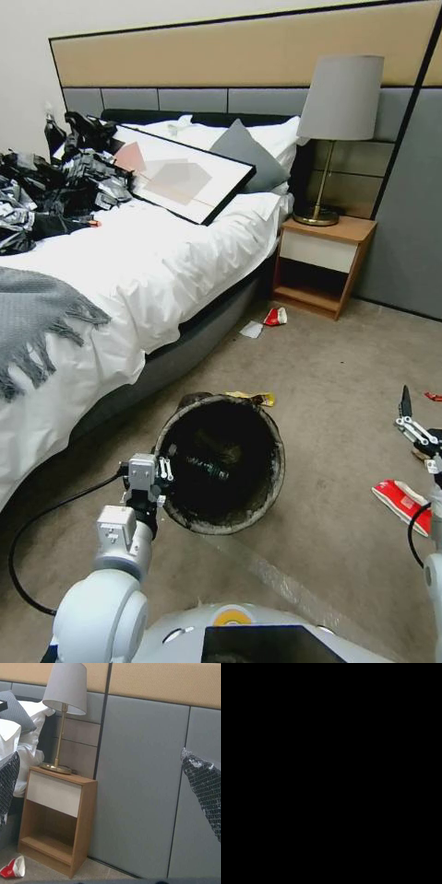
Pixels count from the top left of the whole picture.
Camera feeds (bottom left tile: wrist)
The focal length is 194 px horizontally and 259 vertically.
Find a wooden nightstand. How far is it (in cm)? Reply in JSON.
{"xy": [59, 819], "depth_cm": 146.6}
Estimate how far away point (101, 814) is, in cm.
139.2
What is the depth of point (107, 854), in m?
1.370
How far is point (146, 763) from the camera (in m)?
1.301
